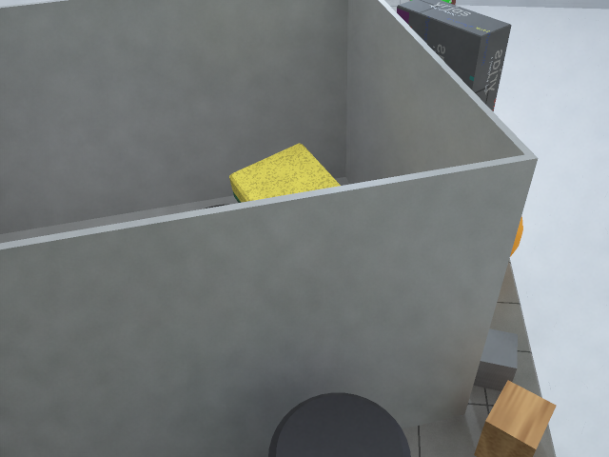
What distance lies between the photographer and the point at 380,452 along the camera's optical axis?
0.25m

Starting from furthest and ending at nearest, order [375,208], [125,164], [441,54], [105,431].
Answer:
[125,164]
[441,54]
[105,431]
[375,208]

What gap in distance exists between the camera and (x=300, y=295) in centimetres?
27.7

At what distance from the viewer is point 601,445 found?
1244 millimetres

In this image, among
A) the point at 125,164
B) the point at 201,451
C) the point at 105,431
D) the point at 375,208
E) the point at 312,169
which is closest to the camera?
the point at 375,208

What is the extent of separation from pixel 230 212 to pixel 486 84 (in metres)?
0.33

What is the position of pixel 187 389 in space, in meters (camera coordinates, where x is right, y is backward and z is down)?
(-0.064, -0.306, 0.089)

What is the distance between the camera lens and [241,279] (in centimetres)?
26.0

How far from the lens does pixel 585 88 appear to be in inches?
97.36

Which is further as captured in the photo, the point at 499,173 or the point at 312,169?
the point at 312,169

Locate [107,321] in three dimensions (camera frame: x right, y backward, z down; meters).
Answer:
(-0.092, -0.259, 0.043)

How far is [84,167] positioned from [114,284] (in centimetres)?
32.8

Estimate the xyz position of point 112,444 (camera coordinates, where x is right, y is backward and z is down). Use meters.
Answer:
(-0.112, -0.324, 0.126)

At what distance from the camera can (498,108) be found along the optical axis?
7.782 feet

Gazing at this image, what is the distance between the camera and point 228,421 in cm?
33.6

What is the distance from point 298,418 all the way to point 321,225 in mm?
95

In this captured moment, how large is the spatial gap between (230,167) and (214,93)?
8.4 centimetres

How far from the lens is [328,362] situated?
1.047 feet

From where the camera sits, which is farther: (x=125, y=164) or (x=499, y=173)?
(x=125, y=164)

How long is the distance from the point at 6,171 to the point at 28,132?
0.05m

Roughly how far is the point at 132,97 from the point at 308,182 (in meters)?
0.20

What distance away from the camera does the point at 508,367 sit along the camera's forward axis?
1.281ft
